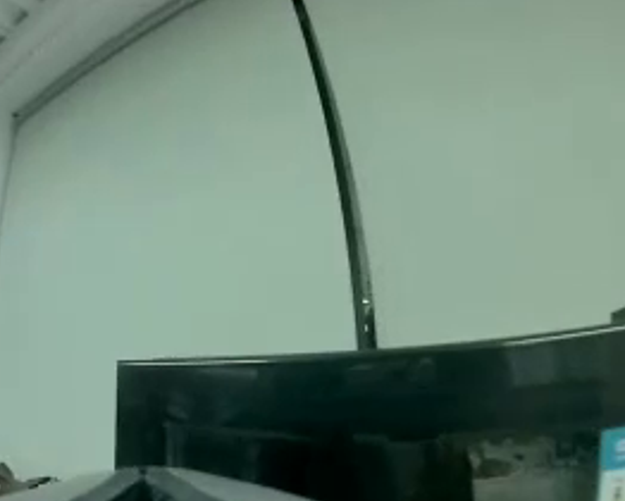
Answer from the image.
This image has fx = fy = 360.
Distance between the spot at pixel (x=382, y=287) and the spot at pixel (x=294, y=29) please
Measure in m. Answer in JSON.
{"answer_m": 0.894}
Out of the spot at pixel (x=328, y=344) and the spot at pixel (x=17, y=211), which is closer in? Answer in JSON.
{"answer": "spot at pixel (x=328, y=344)"}
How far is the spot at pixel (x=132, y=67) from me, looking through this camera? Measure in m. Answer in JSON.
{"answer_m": 1.387}
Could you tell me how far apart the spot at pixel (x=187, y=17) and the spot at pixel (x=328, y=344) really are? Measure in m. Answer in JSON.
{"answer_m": 1.412}
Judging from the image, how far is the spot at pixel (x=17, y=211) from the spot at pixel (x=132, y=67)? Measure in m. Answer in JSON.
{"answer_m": 0.934}
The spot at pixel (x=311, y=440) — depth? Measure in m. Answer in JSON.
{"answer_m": 0.170}
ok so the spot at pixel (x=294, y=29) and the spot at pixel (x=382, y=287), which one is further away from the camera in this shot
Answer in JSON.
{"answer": "spot at pixel (x=294, y=29)"}
